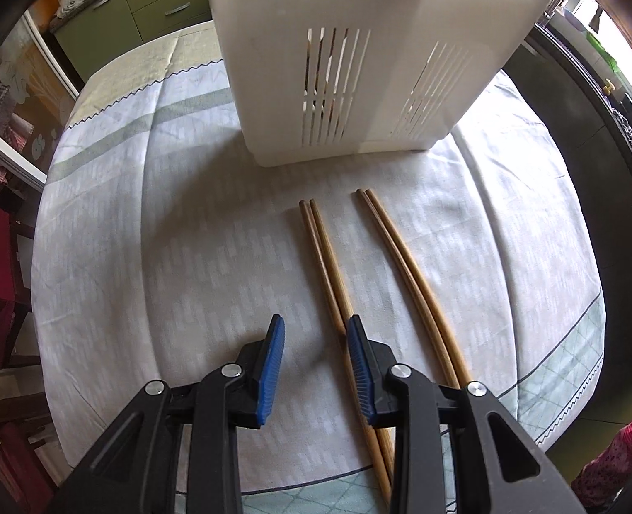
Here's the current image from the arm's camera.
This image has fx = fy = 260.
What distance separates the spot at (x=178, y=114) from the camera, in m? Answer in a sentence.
The spot at (x=178, y=114) has a depth from the camera of 0.160 m.
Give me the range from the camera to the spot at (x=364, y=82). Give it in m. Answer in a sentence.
Along the camera's viewing axis, the spot at (x=364, y=82) is 0.092 m out.
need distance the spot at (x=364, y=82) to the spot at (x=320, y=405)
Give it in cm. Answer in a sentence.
The distance separating the spot at (x=364, y=82) and the spot at (x=320, y=405) is roughly 16.3 cm.
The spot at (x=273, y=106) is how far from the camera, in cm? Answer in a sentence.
The spot at (x=273, y=106) has a depth from the camera of 9.9 cm.
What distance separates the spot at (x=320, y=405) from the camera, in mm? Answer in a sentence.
The spot at (x=320, y=405) is at a depth of 123 mm.
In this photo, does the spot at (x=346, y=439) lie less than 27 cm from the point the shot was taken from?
yes
